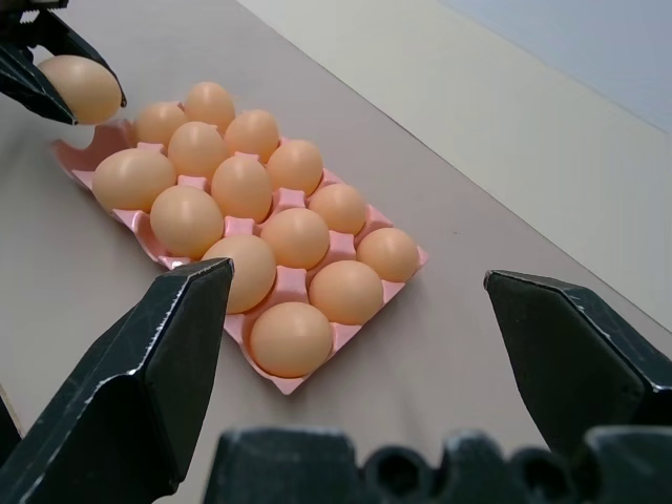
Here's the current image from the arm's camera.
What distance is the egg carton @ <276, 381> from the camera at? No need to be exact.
8 in
